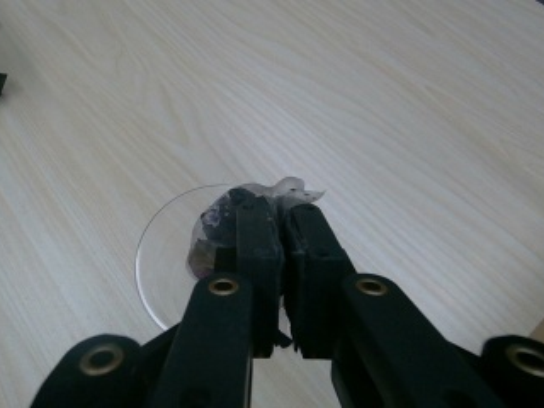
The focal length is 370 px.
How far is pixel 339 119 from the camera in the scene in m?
0.304

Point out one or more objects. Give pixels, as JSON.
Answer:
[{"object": "cup", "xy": [167, 262]}]

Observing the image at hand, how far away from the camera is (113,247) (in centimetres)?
24.7

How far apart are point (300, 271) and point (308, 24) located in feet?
1.067

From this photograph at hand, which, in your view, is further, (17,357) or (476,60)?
(476,60)

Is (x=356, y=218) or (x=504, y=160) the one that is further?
(x=504, y=160)

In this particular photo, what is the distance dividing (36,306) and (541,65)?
447mm

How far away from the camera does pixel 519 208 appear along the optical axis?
281 millimetres

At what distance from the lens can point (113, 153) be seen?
27.8 cm

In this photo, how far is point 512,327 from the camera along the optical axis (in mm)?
244

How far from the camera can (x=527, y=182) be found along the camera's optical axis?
290mm

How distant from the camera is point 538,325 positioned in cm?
24.4

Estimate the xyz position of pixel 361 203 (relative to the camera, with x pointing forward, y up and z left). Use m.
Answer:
(0.274, 0.001, -0.064)

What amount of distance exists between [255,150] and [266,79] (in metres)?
0.073

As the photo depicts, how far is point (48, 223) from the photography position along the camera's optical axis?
250mm

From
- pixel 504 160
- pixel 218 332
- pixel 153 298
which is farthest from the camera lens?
pixel 504 160

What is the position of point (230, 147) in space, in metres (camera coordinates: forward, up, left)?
(0.287, 0.044, 0.033)

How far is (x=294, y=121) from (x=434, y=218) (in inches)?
5.00
